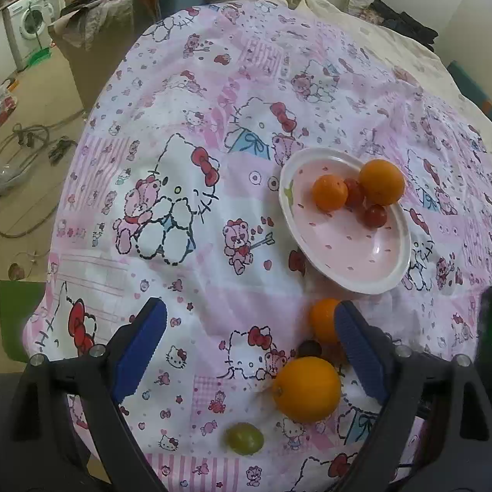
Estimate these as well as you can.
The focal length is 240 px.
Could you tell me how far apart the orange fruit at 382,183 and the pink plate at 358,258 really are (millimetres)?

98 millimetres

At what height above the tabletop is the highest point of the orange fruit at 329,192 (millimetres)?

28 millimetres

